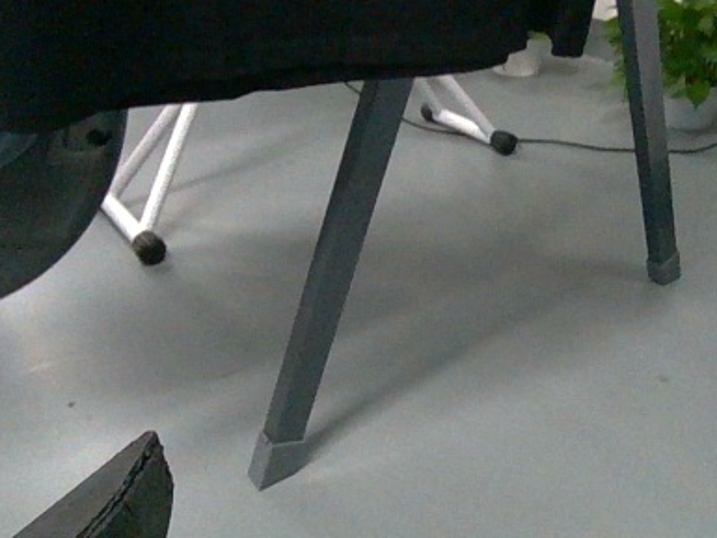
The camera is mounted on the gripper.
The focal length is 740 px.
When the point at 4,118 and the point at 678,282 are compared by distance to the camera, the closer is the point at 4,118.
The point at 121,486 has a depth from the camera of 8.6 cm.
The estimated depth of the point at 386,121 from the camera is 61.9 cm.
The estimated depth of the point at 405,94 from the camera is 61.6 cm.
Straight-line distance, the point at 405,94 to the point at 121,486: 56.0 cm.
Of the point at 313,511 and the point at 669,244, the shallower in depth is the point at 313,511.
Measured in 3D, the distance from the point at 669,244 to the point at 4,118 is 90.6 cm.
